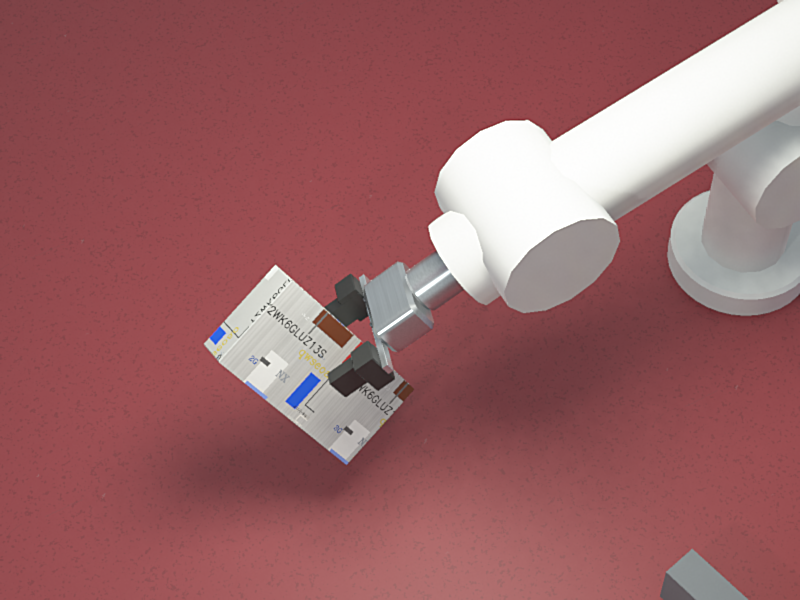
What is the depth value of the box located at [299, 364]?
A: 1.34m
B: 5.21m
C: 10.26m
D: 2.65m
A
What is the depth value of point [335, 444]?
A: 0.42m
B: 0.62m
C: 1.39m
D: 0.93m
C
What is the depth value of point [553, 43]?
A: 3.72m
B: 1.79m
B
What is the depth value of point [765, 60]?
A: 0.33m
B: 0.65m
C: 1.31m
C
